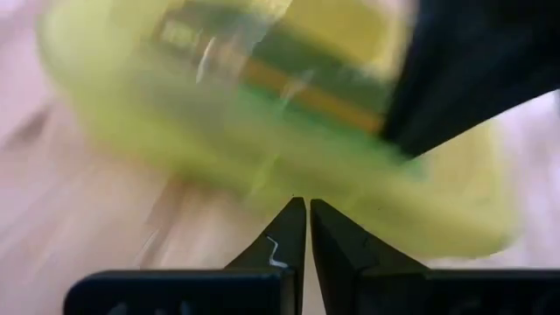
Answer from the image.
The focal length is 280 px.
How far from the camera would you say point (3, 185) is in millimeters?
108 mm

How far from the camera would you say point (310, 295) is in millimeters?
135 mm

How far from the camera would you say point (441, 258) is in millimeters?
166 mm

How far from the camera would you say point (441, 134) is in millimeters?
117 mm

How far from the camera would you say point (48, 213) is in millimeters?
110 mm

